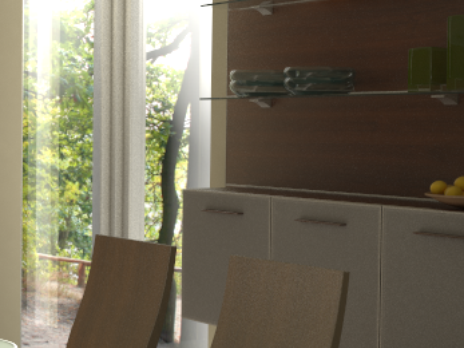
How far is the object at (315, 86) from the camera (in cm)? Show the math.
Endpoints: (285, 87), (353, 87)
Actual span ≈ 27.3 cm
Span in pixels = 353 − 285 = 68 px
Focal length ≈ 1190 px
Depth = focal length × actual span ÷ span in pixels = 1190 × 27.3 ÷ 68 = 477.8 cm
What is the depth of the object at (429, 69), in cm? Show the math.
Endpoints: (427, 46), (427, 91)
Actual span ≈ 15.8 cm
Span in pixels = 91 − 46 = 45 px
Depth = focal length × actual span ÷ span in pixels = 1190 × 15.8 ÷ 45 = 417.8 cm
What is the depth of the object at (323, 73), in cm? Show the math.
Endpoints: (283, 72), (353, 74)
Actual span ≈ 27.7 cm
Span in pixels = √((353 − 283)² + (74 − 72)²) = 70 px
Depth = focal length × actual span ÷ span in pixels = 1190 × 27.7 ÷ 70 = 470.9 cm
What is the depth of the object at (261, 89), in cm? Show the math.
Endpoints: (230, 89), (286, 89)
Actual span ≈ 23.6 cm
Span in pixels = 286 − 230 = 56 px
Depth = focal length × actual span ÷ span in pixels = 1190 × 23.6 ÷ 56 = 501.5 cm
